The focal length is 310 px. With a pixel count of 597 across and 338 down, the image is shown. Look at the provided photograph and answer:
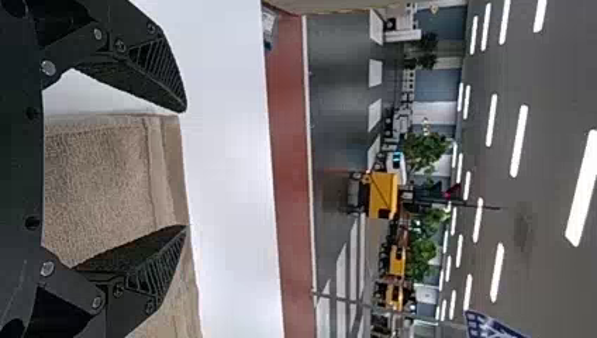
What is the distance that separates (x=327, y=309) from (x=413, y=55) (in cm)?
1250.8

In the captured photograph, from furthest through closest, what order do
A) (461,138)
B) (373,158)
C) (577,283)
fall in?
(461,138) → (373,158) → (577,283)

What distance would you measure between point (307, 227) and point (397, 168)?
4570mm

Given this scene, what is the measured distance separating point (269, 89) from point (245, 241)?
1.876m

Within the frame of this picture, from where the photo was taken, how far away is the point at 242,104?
0.390 meters

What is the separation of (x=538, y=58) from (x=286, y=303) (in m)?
5.280

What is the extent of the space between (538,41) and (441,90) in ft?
31.312

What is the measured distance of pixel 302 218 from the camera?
2991 millimetres

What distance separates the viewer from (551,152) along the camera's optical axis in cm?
405.3

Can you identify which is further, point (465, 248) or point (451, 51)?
point (451, 51)

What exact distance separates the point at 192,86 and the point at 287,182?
2.306m

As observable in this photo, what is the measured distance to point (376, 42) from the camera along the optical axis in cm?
683.4

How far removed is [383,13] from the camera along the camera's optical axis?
7159 millimetres

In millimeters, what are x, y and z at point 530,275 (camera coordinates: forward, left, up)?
(4434, -3401, -1583)

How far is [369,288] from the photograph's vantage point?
7646 mm

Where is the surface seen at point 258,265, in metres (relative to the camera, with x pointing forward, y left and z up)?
(0.452, 0.060, -0.145)

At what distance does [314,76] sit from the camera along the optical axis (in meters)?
3.080

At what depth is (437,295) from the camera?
13792mm

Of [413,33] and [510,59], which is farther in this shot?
[413,33]

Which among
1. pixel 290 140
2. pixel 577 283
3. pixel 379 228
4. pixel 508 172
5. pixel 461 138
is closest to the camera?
pixel 290 140

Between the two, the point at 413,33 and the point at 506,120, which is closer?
the point at 506,120

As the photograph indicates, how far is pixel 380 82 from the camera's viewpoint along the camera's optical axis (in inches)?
306.11

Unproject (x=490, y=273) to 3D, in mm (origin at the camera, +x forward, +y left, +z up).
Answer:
(6479, -4117, -2280)
